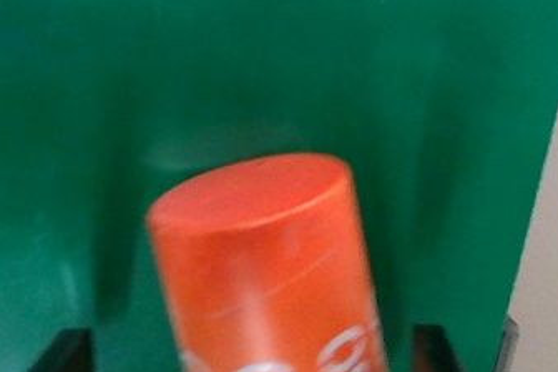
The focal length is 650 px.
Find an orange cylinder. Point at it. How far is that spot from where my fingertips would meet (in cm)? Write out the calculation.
Where the fingertips would meet: at (255, 350), depth ≈ 16.4 cm
Orange cylinder: at (259, 241), depth ≈ 12.5 cm
Forward = object depth − fingertip depth = 12.5 − 16.4 = -3.9 cm
Right of the fingertips ≈ 0.3 cm
Down from the fingertips ≈ -3.6 cm
Distance = √(forward² + right² + down²) = √((-3.9)² + 0.3² + (-3.6)²) = 5.3 cm
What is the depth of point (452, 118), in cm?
17.1
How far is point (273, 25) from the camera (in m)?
0.159
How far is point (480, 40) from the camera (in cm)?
16.8
